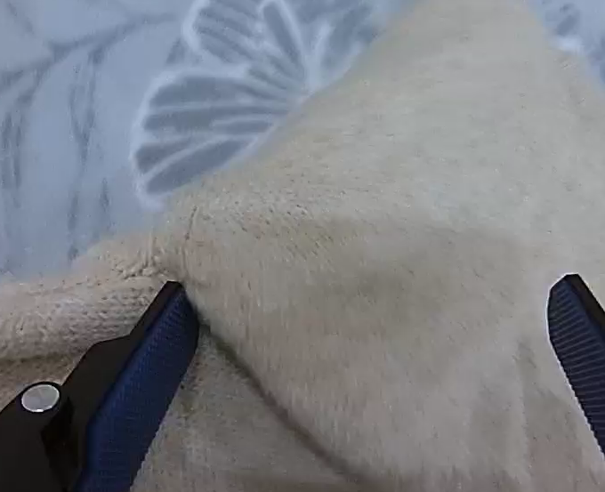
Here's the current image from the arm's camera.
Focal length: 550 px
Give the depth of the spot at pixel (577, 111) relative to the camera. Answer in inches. roughly 9.5 in
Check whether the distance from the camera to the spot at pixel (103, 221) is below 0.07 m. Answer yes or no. no
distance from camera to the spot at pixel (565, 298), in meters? roughly 0.108 m
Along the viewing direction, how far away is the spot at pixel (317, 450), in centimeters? roughly 14.0 cm
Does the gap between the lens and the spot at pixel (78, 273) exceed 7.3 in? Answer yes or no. no
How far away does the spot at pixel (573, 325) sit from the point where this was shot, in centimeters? roughly 10.4 cm
